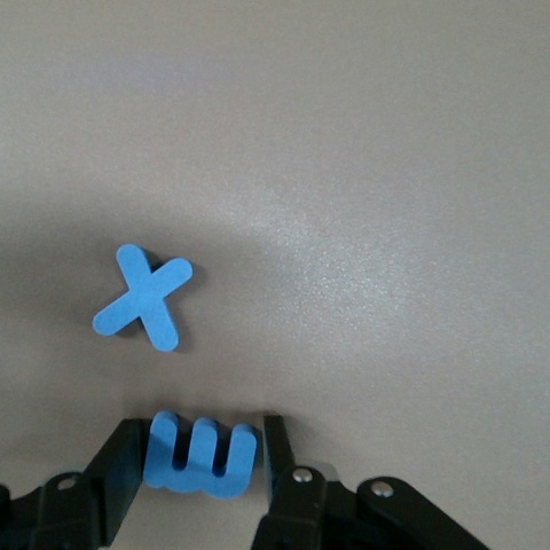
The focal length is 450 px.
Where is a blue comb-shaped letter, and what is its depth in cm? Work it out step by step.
Position in the image: (225, 481)
Edges: (194, 491), (206, 419)
Span in the image = sqrt((206 - 194)**2 + (491 - 419)**2) = 73 px
Real span ~ 2.4 cm
Depth = focal length * real span / span in the image = 450 * 2.4 / 73 = 14.8 cm
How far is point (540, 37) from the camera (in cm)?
15.9
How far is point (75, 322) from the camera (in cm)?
15.3
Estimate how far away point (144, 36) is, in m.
0.152
